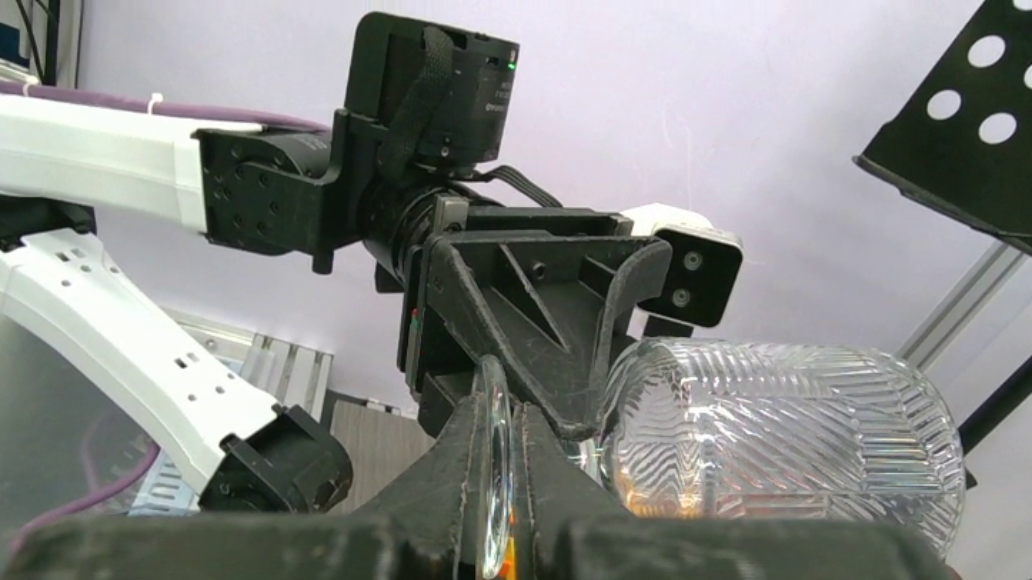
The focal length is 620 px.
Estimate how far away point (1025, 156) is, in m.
0.450
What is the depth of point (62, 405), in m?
0.521
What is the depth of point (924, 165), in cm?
49.2
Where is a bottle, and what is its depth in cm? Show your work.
Position in the image: (797, 432)
Endpoints: (603, 413), (961, 458)
Apparent span = sqrt((961 - 603)^2 + (458 - 413)^2) = 361 px
Actual span ≈ 8.6 cm
Depth = focal length * actual span / apparent span = 620 * 8.6 / 361 = 14.8 cm
